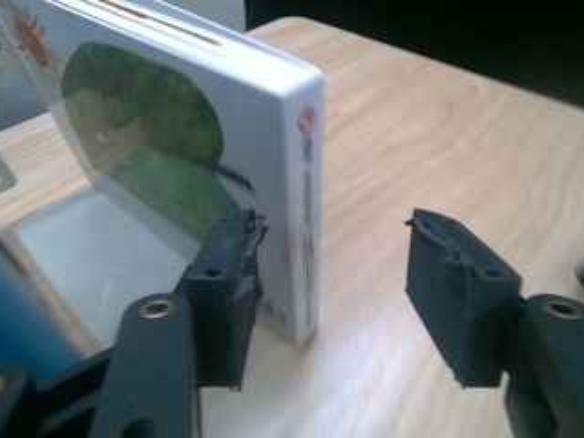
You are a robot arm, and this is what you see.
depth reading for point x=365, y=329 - 19cm
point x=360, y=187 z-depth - 26cm
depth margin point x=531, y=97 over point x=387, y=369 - 16cm
